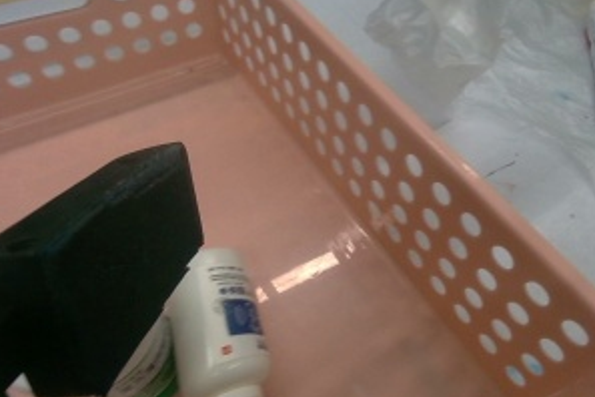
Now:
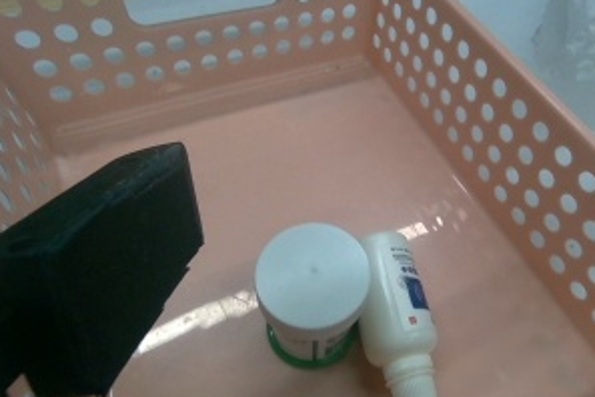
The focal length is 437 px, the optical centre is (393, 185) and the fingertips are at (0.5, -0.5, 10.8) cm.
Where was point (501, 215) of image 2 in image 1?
[362, 211]
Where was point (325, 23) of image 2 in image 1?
[160, 21]
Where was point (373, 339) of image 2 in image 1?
[185, 378]
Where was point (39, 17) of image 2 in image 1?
out of view
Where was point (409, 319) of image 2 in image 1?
[222, 350]
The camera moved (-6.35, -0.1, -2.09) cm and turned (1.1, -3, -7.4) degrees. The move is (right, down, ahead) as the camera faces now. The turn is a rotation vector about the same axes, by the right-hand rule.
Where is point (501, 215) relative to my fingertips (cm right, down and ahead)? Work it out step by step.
Same point in image 1: (362, 211)
Lens distortion: small
Without the rotation = (362, 211) rotated by (-1.1, 3, 7.4) degrees = (381, 217)
Parallax in x = 381 - 501 = -120 px
Pixels from centre = 381 - 393 = -12 px
Depth = (focal length × move right - pixels from centre × move ahead) / parallax = (437 × (-6.35) - (-12) × (-2.09)) / (-120) = (-2774.95 - 25.08) / (-120) = -2800.03 / (-120) = 23.3 cm
Right of the camera = (x - centre x) × depth / focal length = (501 - 393) × 23.3 / 437 = 5.8 cm
Down from the camera = (y - centre y) × depth / focal length = (215 - 185) × 23.3 / 437 = 1.6 cm
Offset = (right, down, depth) - fingertips = (5.8, 1.6, 23.3) - (0.5, -0.5, 10.8) = (5.3, 2.1, 12.5) cm
Between the fingers? no
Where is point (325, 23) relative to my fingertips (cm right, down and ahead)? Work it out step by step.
Same point in image 1: (160, 21)
Lens distortion: small
Without the rotation = (160, 21) rotated by (-1.1, 3, 7.4) degrees = (212, 8)
Parallax in x = 212 - 325 = -113 px
Pixels from centre = 212 - 393 = -181 px
Depth = (focal length × move right - pixels from centre × move ahead) / parallax = (437 × (-6.35) - (-181) × (-2.09)) / (-113) = (-2774.95 - 378.29) / (-113) = -3153.24 / (-113) = 27.9 cm
Right of the camera = (x - centre x) × depth / focal length = (325 - 393) × 27.9 / 437 = -4.3 cm
Down from the camera = (y - centre y) × depth / focal length = (23 - 185) × 27.9 / 437 = -10.3 cm
Offset = (right, down, depth) - fingertips = (-4.3, -10.3, 27.9) - (0.5, -0.5, 10.8) = (-4.8, -9.8, 17.1) cm
Between the fingers? no
